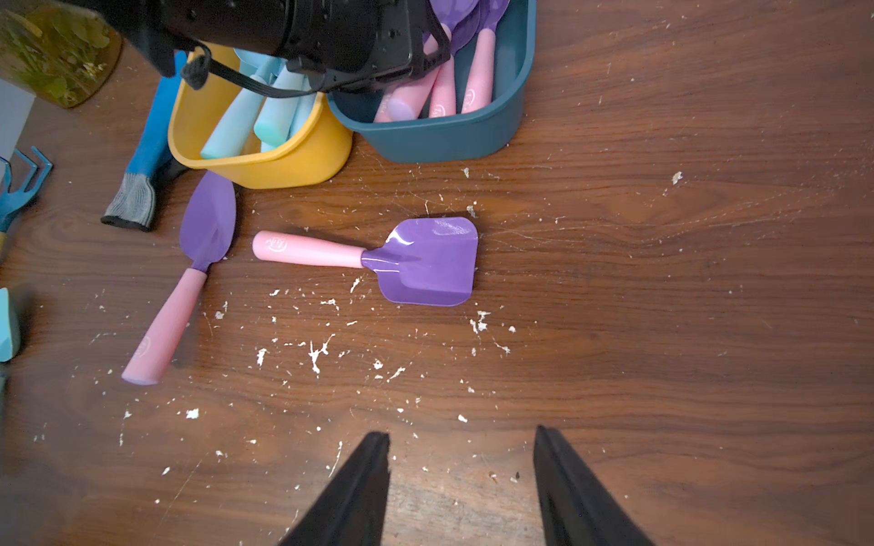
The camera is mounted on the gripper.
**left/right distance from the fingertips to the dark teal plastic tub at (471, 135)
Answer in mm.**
14 mm to the right.

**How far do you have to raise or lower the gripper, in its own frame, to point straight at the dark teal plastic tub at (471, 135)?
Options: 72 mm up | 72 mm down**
72 mm up

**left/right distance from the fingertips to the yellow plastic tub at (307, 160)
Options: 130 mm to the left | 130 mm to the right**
130 mm to the left

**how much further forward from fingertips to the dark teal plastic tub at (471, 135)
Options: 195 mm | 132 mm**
195 mm

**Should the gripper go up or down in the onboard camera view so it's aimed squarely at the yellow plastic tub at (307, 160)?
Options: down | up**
up

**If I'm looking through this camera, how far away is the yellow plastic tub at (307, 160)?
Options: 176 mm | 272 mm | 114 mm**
272 mm

